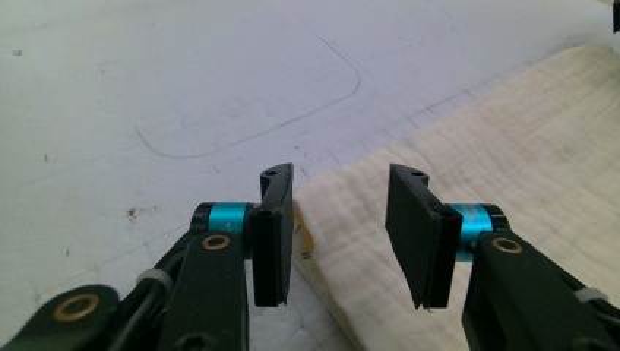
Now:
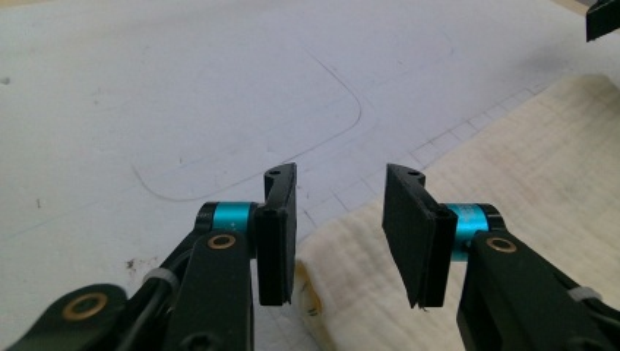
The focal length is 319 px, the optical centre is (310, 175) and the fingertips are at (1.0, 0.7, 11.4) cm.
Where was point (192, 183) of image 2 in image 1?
[192, 142]
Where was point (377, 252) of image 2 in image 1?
[371, 200]
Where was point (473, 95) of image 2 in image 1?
[472, 68]
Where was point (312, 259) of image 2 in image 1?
[306, 200]
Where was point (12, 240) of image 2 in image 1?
[21, 189]
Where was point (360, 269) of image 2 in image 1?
[354, 216]
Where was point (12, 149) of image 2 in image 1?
[22, 112]
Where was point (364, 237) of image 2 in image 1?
[358, 186]
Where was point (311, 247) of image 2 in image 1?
[305, 189]
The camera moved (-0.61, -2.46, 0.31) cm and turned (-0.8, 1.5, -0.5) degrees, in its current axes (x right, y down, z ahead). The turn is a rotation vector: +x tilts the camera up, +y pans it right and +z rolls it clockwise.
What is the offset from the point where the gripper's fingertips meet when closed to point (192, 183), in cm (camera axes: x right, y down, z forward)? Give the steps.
In image 1: (192, 142)
Lens distortion: small
Without the rotation = (192, 142) rotated by (0.8, -1.5, 0.5) degrees = (183, 136)
Shift in y = 136 - 183 = -47 px
Pixels from centre = 136 - 175 = -39 px
Depth = (focal length * move down - pixels from centre * move ahead) / shift = (319 * (-2.46) - (-39) * 0.31) / (-47) = (-784.74 - (-12.09)) / (-47) = -772.65 / (-47) = 16.4 cm
Right of the camera = (x - centre x) * depth / focal length = (192 - 310) * 16.4 / 319 = -6.1 cm
Down from the camera = (y - centre y) * depth / focal length = (183 - 175) * 16.4 / 319 = 0.4 cm
From the fingertips = (right, down, depth) - fingertips = (-6.1, 0.4, 16.4) - (1.0, 0.7, 11.4) = (-7.1, -0.3, 5.0) cm
Is that point where the fingertips would close? no
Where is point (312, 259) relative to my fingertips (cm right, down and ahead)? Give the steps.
In image 1: (306, 200)
Lens distortion: small
Without the rotation = (306, 200) rotated by (0.8, -1.5, 0.5) degrees = (297, 195)
Shift in y = 195 - 259 = -64 px
Pixels from centre = 195 - 175 = 20 px
Depth = (focal length * move down - pixels from centre * move ahead) / shift = (319 * (-2.46) - 20 * 0.31) / (-64) = (-784.74 - 6.2) / (-64) = -790.94 / (-64) = 12.4 cm
Right of the camera = (x - centre x) * depth / focal length = (312 - 310) * 12.4 / 319 = 0.1 cm
Down from the camera = (y - centre y) * depth / focal length = (259 - 175) * 12.4 / 319 = 3.3 cm
From the fingertips = (right, down, depth) - fingertips = (0.1, 3.3, 12.4) - (1.0, 0.7, 11.4) = (-0.9, 2.6, 1.0) cm
Is that point where the fingertips would close? no
